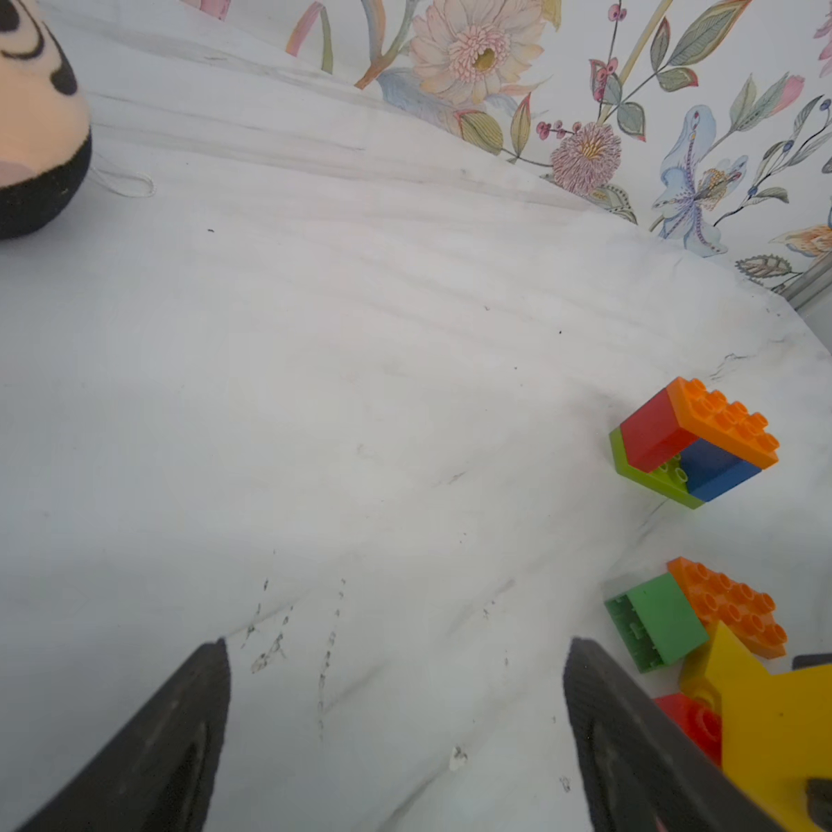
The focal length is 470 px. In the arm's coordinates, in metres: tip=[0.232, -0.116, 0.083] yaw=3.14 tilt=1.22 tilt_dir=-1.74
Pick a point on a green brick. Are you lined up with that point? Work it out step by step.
Green brick: at (667, 480)
Spot straight below the gripper: (300, 728)
Gap right in the image ≈ 0.211 m
Gap up in the image ≈ 0.132 m
Image right, in the arm's axes = (cos(yaw), sin(yaw)) = (cos(3.14), sin(3.14)) = (-1.000, 0.002)
Image up, in the arm's axes = (-sin(yaw), cos(yaw)) = (-0.002, -1.000)
Move = gap right × image right + gap up × image up = 0.211 × (-1.000, 0.002) + 0.132 × (-0.002, -1.000) = (-0.211, -0.132) m
Target = tip + move = (0.232, -0.116) + (-0.211, -0.132) = (0.021, -0.248) m
Length of the move = √((-0.211)² + (-0.132)²) = 0.249 m
Lined up (within 0.02 m)? 0.249 ≥ 0.02, so no
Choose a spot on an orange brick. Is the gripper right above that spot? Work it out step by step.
Orange brick: at (727, 602)
Spot straight below the gripper: (300, 728)
Gap right in the image ≈ 0.221 m
Gap up in the image ≈ 0.064 m
Image right, in the arm's axes = (cos(yaw), sin(yaw)) = (cos(3.14), sin(3.14)) = (-1.000, 0.002)
Image up, in the arm's axes = (-sin(yaw), cos(yaw)) = (-0.002, -1.000)
Move = gap right × image right + gap up × image up = 0.221 × (-1.000, 0.002) + 0.064 × (-0.002, -1.000) = (-0.221, -0.064) m
Target = tip + move = (0.232, -0.116) + (-0.221, -0.064) = (0.011, -0.180) m
Length of the move = √((-0.221)² + (-0.064)²) = 0.230 m
Lined up (within 0.02 m)? 0.230 ≥ 0.02, so no
